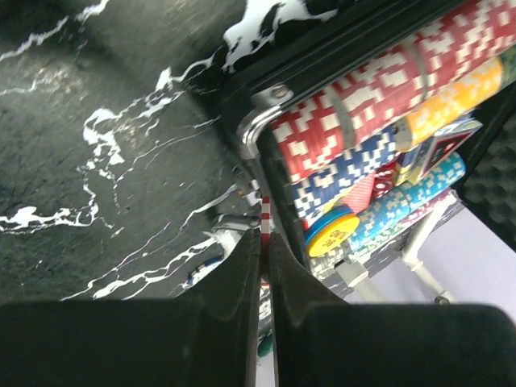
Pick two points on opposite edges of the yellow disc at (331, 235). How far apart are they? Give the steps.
True size ≈ 4.8 cm
Edges: (309, 254), (356, 216)
Size in the image = √((356 − 309)² + (254 − 216)²) = 60 px
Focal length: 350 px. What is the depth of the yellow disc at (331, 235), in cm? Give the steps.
Distance = focal length × true size ÷ size in the image = 350 × 4.8 ÷ 60 = 28.0 cm
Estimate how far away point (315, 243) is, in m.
0.273
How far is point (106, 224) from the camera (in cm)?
18.3
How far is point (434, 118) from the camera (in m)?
0.195
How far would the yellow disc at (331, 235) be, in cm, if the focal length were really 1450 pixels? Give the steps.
Distance = focal length × true size ÷ size in the image = 1450 × 4.8 ÷ 60 = 116.0 cm
